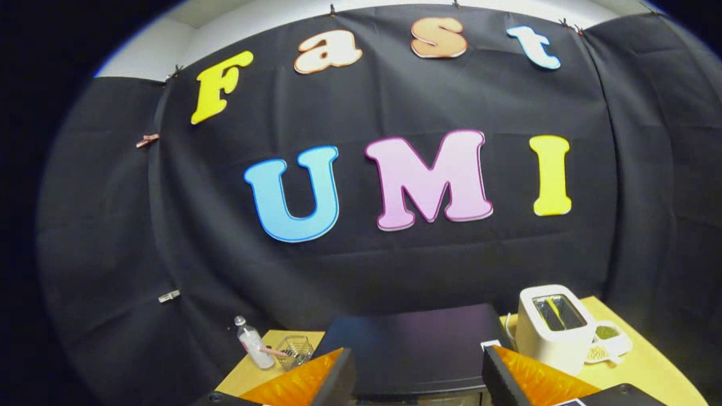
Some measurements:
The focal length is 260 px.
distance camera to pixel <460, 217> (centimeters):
78.5
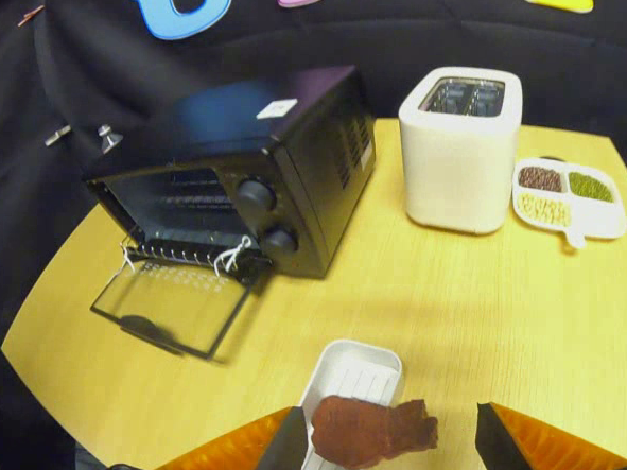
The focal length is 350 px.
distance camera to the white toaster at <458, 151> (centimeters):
31.3
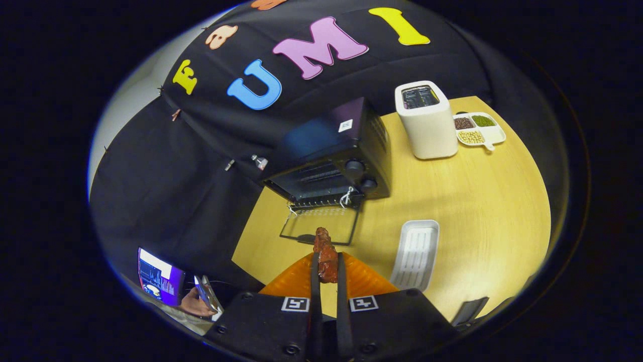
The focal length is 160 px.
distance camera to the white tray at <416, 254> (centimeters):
24.6
